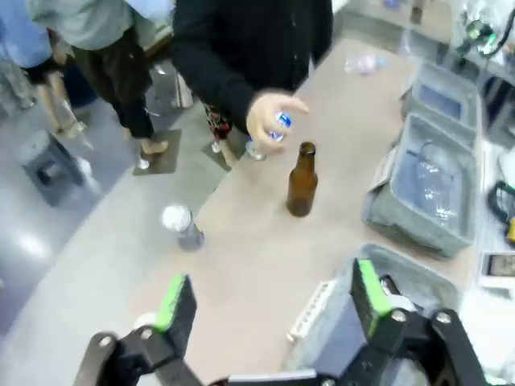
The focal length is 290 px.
Which side of the brown bottle @ column 302, row 186, left or right in the camera view, faces away from the silver-topped can @ column 183, row 228?
Answer: right
If the silver-topped can @ column 183, row 228 rolls and bumps the brown bottle @ column 302, row 186, does the brown bottle @ column 302, row 186 get pushed right or left as the camera sees it?
Answer: right
